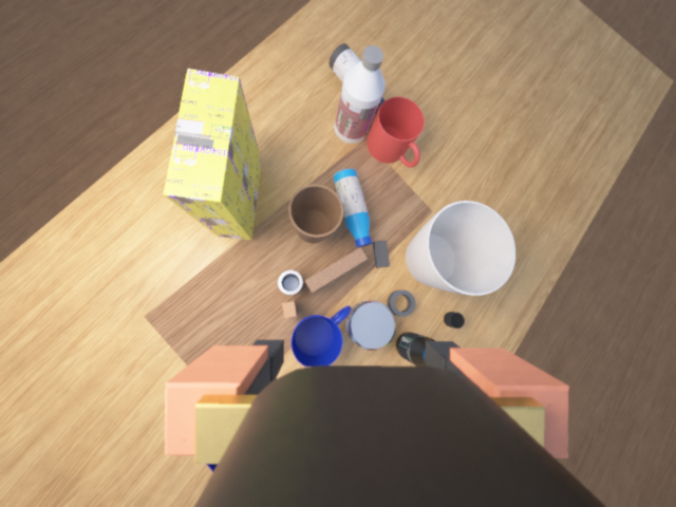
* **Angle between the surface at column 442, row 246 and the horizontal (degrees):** 1°
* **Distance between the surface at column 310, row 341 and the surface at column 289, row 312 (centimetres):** 9 cm
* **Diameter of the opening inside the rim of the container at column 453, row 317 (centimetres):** 3 cm
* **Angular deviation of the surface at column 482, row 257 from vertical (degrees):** 9°
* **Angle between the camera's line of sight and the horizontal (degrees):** 78°
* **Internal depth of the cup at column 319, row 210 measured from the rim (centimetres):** 9 cm
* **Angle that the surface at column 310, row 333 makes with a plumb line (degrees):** 90°
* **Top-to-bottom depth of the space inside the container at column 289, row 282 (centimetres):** 5 cm
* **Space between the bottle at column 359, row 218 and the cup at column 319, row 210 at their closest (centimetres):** 2 cm
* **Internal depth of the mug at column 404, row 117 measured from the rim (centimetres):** 8 cm
